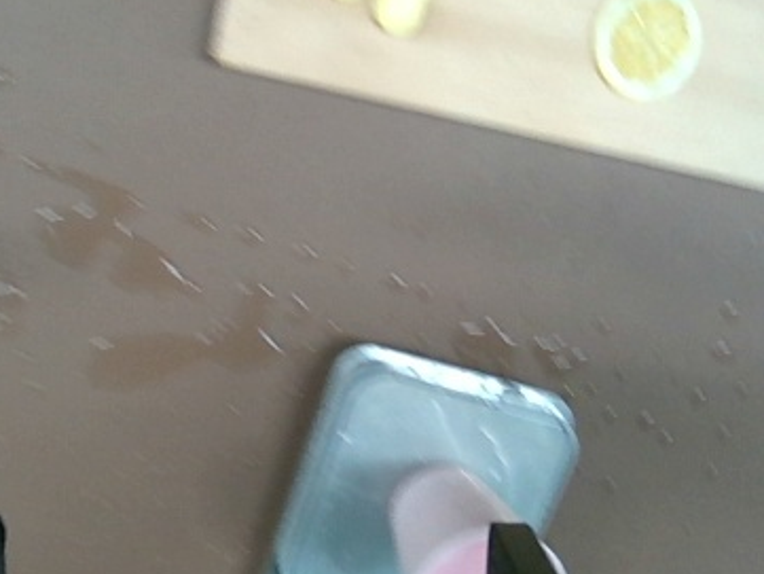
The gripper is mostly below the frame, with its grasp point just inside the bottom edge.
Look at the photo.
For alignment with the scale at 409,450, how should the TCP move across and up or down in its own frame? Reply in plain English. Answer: Aligning the claw with the scale at 409,450 in gripper coordinates takes 71 millimetres to the right and 70 millimetres down.
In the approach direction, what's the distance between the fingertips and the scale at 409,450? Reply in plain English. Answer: Moving straight along its axis, the tool tip reaches the level of the scale at 409,450 after 286 millimetres.
